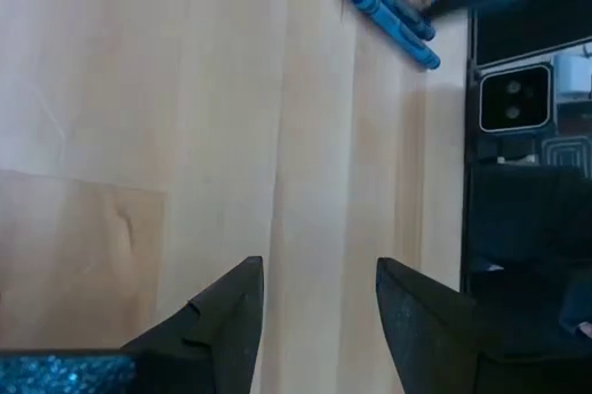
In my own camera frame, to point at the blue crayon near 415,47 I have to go up.
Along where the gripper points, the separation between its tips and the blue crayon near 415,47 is 5.5 inches.
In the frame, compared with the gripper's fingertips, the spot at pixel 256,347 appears lower.
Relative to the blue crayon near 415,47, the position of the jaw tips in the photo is lower.
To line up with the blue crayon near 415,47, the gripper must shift right.
